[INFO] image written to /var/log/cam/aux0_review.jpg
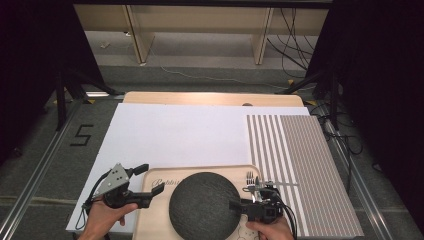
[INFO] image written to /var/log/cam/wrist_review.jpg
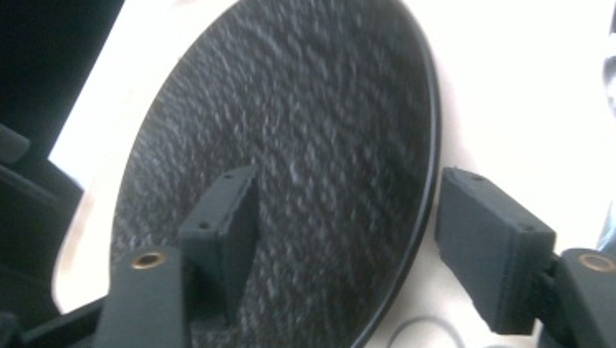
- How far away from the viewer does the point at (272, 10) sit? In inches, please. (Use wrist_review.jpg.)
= 7.1
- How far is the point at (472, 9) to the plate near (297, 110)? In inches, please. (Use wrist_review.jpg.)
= 3.1
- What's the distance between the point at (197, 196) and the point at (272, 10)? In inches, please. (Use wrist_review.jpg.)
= 4.0
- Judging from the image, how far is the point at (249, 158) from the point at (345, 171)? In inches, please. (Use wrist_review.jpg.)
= 2.2
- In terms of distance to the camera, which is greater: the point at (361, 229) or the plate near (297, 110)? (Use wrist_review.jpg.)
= plate near (297, 110)
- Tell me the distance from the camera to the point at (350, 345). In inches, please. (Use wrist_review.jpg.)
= 4.4
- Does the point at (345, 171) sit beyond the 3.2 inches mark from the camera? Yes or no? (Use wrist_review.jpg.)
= yes
